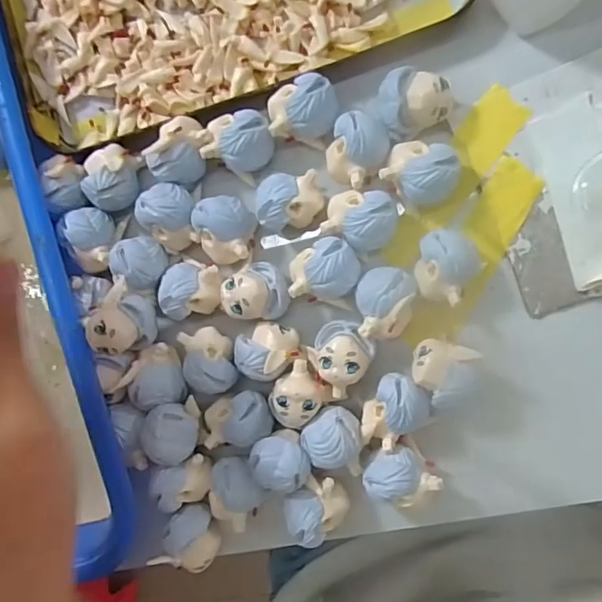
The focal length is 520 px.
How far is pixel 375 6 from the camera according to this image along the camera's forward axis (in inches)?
8.38

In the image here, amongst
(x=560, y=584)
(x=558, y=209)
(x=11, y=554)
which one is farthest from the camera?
(x=560, y=584)

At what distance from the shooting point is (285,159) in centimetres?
22.5

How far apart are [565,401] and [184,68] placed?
20.8 centimetres

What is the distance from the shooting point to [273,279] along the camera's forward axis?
0.209 metres

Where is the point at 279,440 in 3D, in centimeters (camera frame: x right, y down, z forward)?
(-0.8, 5.4, 20.4)

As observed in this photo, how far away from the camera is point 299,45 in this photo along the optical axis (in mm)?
214

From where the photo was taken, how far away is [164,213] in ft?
0.687

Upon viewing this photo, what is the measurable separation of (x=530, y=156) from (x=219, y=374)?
0.488 ft

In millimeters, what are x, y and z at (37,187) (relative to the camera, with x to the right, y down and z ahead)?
(-110, -47, 218)

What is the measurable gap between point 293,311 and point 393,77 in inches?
3.90

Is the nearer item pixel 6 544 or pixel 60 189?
pixel 6 544

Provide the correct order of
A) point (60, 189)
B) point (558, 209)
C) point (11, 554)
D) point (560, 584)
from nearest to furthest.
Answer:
1. point (11, 554)
2. point (558, 209)
3. point (60, 189)
4. point (560, 584)

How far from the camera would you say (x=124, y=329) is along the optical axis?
20.8 centimetres

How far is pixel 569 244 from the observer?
0.201 metres

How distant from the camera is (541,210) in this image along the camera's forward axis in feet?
0.664

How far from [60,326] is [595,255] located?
8.40 inches

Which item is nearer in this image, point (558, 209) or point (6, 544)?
point (6, 544)

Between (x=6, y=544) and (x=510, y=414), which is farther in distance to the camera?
(x=510, y=414)

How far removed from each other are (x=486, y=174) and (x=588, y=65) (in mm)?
55

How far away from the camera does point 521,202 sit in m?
0.204

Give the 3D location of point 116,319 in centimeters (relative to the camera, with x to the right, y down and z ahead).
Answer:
(-7.3, 0.7, 20.7)

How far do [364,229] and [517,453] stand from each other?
0.110 metres
